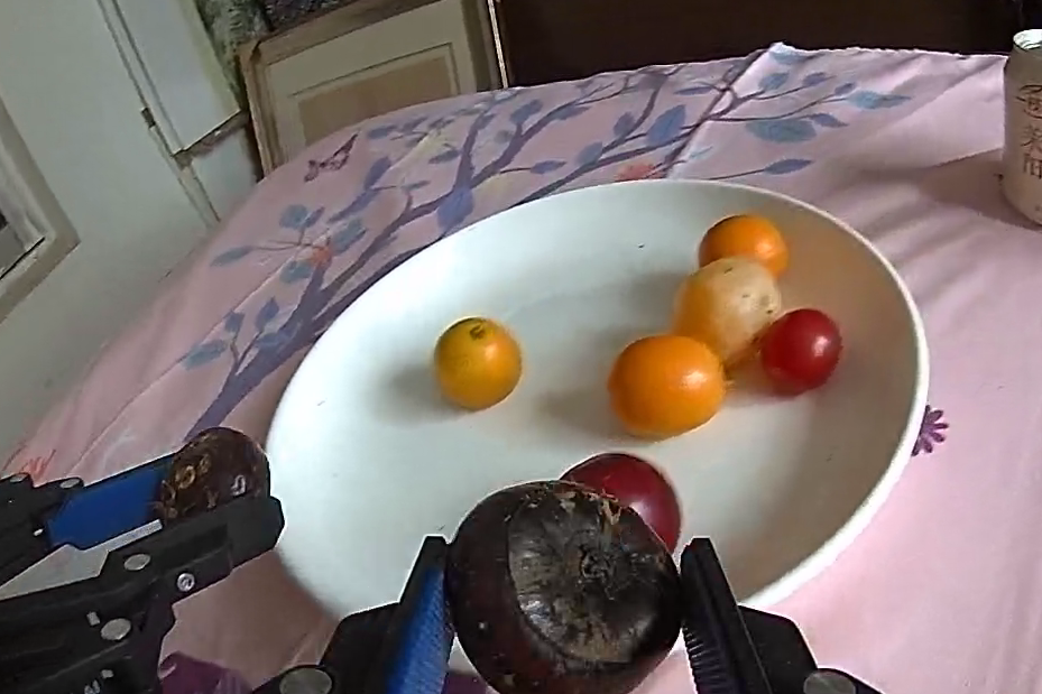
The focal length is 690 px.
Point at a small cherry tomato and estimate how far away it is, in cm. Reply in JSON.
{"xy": [800, 350], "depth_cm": 23.4}
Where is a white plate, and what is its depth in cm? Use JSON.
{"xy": [376, 466], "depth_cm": 28.1}
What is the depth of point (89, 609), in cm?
12.2
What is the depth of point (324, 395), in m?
0.30
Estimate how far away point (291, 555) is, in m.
0.21
